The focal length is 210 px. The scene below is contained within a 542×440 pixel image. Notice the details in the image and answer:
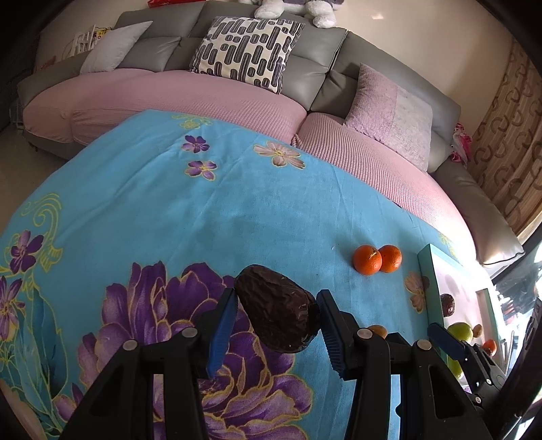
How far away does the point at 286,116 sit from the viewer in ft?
1.717

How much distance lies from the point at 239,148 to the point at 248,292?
0.254 metres

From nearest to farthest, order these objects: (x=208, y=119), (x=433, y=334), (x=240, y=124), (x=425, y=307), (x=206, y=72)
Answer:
1. (x=433, y=334)
2. (x=425, y=307)
3. (x=208, y=119)
4. (x=240, y=124)
5. (x=206, y=72)

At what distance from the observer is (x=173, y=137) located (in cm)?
25.9

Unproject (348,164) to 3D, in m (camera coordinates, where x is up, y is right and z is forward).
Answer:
(0.170, 0.168, 0.433)

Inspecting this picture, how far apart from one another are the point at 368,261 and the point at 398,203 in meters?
0.310

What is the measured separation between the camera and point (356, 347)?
2.72 inches

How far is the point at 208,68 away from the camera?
0.554 meters

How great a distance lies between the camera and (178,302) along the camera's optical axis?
139mm

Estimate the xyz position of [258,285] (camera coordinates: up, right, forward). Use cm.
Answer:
(-2.5, -0.9, 10.8)

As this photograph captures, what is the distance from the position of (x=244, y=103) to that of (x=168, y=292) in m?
0.514

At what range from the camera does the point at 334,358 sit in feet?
0.250

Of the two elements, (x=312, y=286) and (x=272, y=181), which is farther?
(x=272, y=181)

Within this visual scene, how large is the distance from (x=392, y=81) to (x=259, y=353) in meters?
1.027

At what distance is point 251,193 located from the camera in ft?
0.793

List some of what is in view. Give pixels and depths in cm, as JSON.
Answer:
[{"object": "desk", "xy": [237, 209], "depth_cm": 21.9}, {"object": "dark wrinkled date", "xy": [276, 307], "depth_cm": 9.9}]

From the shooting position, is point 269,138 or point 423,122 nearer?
point 269,138

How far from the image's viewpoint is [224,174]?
246 millimetres
